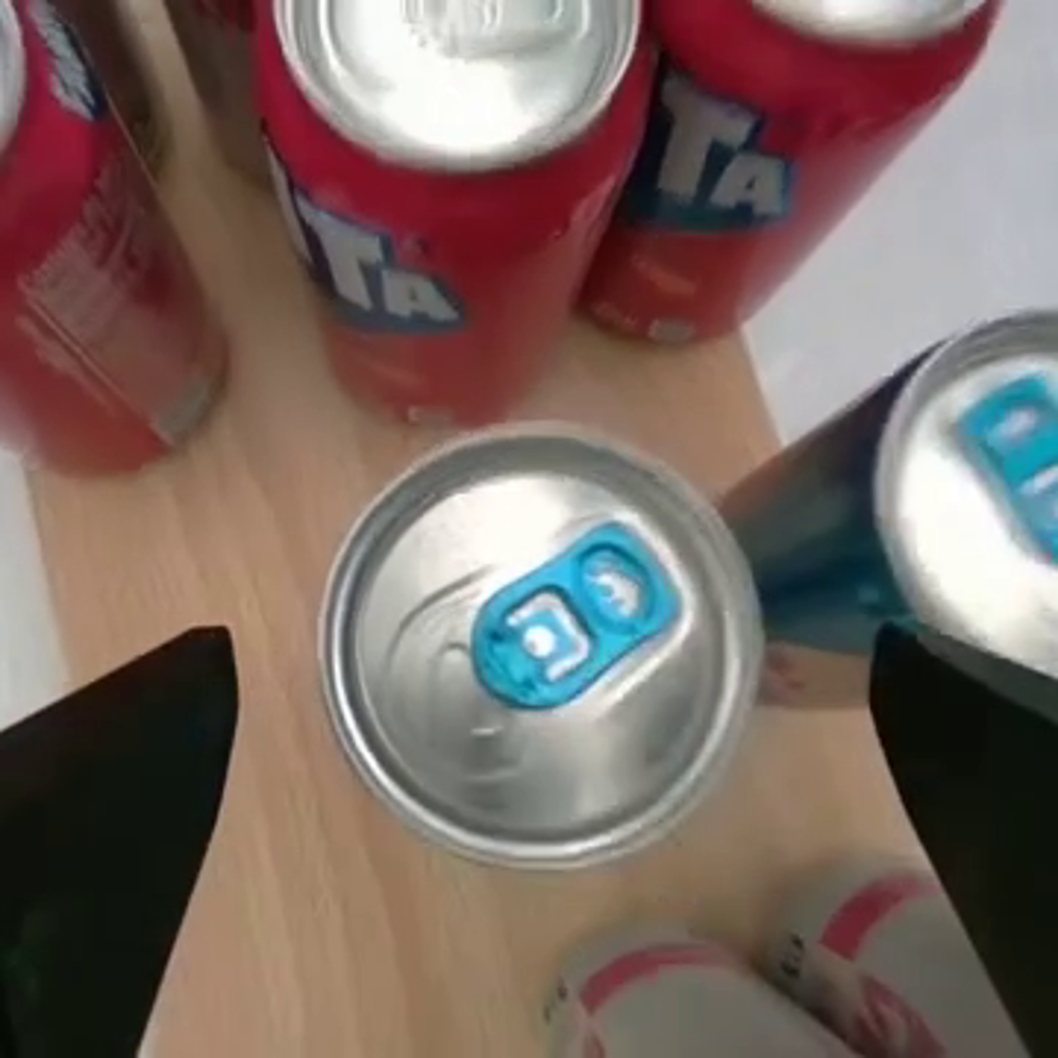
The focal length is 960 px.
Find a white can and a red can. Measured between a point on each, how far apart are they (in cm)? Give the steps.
White can: pixel (871, 959), depth ≈ 18.2 cm
Red can: pixel (454, 113), depth ≈ 13.3 cm
Gap in the image plane ≈ 16.2 cm
Depth gap = 18.2 − 13.3 = 4.9 cm
Straight-line distance = √(gap in the image plane² + depth gap²) = √(16.2² + 4.9²) = 16.9 cm
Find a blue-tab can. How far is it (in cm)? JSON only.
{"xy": [1030, 509], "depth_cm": 11.4}
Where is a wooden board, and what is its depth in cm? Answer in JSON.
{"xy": [368, 950], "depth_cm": 22.7}
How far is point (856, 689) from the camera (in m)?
0.148
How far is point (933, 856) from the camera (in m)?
0.099
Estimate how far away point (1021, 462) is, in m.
0.114
